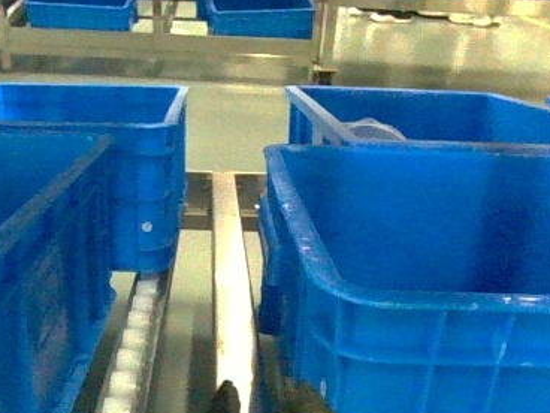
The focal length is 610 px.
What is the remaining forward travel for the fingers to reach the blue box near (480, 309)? 121 mm
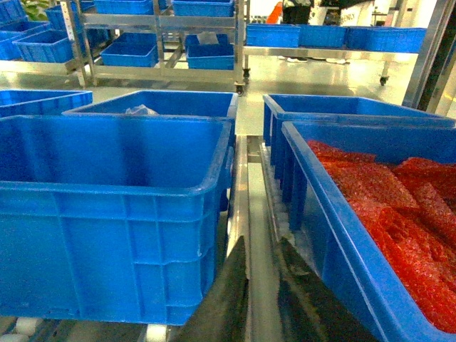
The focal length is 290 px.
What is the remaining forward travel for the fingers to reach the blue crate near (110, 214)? 124 mm
